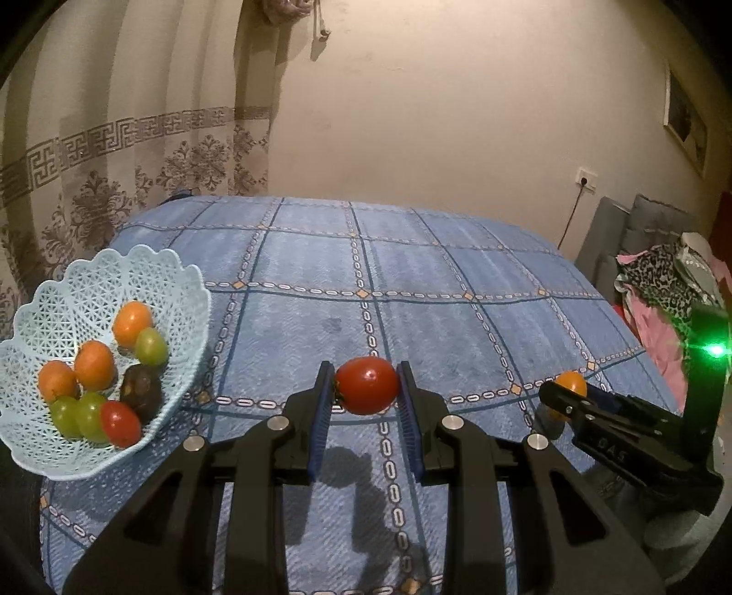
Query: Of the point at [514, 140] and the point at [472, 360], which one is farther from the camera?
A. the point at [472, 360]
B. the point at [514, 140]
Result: B
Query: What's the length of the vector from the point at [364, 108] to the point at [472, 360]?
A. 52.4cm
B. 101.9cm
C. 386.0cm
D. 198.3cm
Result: B
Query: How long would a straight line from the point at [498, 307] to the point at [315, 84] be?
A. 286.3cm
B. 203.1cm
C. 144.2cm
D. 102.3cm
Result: D
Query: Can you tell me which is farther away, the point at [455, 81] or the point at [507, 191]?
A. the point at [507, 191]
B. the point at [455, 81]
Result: A
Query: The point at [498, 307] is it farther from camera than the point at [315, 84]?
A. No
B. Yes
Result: A
